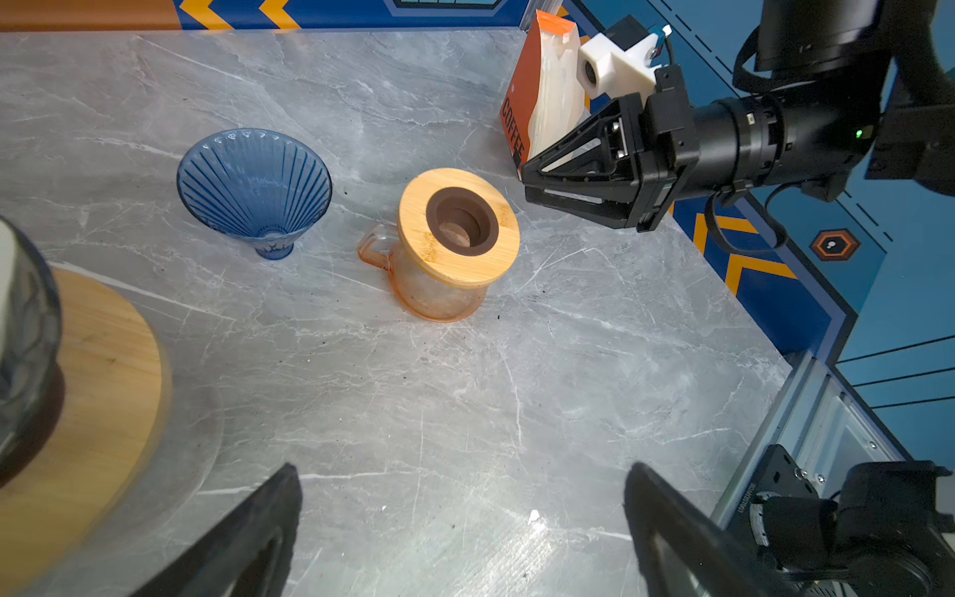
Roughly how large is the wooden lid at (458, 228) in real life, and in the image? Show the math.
Actual size ~ 9.9 cm
Endpoints: (415, 178), (500, 276)
Size in pixels = sqrt((500 - 415)**2 + (276 - 178)**2) = 130 px
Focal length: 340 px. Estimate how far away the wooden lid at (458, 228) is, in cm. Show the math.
Distance = focal length * actual size / size in pixels = 340 * 9.9 / 130 = 25.9 cm
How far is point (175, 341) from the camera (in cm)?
25.1
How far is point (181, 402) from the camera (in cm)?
23.7
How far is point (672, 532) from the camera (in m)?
0.076
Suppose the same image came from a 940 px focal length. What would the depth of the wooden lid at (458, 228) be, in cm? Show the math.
Distance = focal length * actual size / size in pixels = 940 * 9.9 / 130 = 71.6 cm
